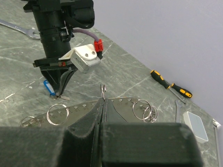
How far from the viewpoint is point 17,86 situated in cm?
36.5

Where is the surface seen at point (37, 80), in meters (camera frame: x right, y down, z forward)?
(-0.196, -0.007, 0.401)

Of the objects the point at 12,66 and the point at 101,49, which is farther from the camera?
the point at 12,66

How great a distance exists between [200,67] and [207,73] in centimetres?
3.6

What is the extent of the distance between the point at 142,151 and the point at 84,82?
44.9 centimetres

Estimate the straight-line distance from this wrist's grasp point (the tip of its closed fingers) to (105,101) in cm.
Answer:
1.2

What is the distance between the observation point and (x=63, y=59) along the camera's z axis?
29.2 cm

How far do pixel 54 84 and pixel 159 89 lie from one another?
1.401 ft

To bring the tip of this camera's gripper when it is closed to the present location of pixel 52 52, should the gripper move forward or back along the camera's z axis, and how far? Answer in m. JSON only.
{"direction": "forward", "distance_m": 0.167}

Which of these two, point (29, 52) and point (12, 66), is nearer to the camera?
point (12, 66)

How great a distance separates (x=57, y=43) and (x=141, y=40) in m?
0.441

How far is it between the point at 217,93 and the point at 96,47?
0.588 m

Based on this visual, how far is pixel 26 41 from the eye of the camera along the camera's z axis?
0.473 m

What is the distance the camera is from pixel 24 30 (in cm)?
49.5

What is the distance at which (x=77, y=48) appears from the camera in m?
0.268

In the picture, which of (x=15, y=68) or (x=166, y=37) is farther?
(x=166, y=37)

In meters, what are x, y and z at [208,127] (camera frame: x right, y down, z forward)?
(0.399, 0.182, 0.615)

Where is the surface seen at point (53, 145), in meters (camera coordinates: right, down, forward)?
(-0.012, 0.013, 0.032)

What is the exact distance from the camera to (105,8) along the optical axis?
0.665 meters

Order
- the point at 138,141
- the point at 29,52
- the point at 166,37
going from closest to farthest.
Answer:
the point at 138,141 → the point at 29,52 → the point at 166,37

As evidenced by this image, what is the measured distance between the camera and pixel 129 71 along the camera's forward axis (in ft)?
2.026

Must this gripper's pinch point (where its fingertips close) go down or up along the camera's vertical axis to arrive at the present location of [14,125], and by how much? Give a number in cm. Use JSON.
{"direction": "down", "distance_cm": 6.9}

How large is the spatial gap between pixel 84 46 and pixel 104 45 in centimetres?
39.6

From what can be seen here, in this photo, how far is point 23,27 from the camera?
50.6cm

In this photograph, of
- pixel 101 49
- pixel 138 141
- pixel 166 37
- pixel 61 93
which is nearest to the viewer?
pixel 138 141

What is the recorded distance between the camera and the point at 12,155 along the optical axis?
0.031 meters

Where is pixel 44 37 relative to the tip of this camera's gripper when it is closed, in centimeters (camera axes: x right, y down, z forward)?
(-12.9, -11.2, 15.5)
